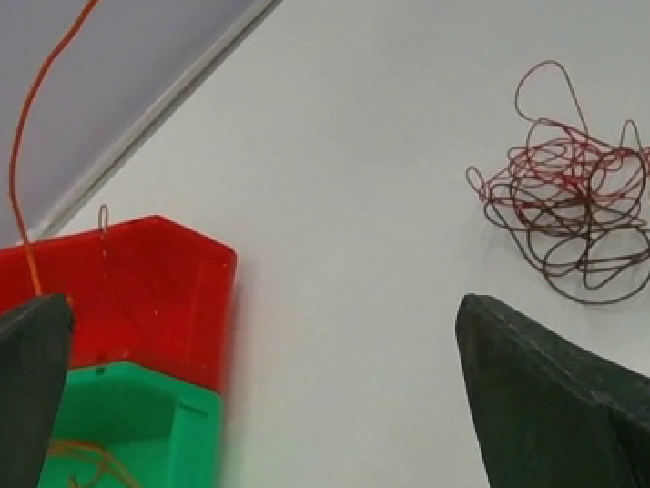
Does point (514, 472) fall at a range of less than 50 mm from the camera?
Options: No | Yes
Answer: No
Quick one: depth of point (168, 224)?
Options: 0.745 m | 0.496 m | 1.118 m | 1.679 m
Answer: 0.496 m
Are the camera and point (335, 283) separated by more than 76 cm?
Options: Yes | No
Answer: No
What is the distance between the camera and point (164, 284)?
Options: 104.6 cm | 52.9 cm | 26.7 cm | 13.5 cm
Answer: 52.9 cm
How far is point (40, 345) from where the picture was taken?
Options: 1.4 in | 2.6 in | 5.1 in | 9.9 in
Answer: 5.1 in
